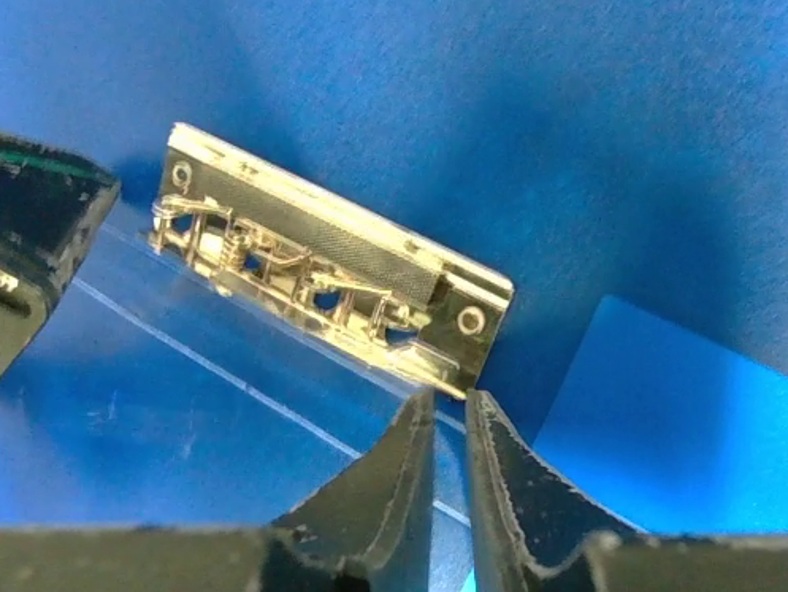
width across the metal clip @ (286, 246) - 3.1 cm
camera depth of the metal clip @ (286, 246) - 16.1 cm
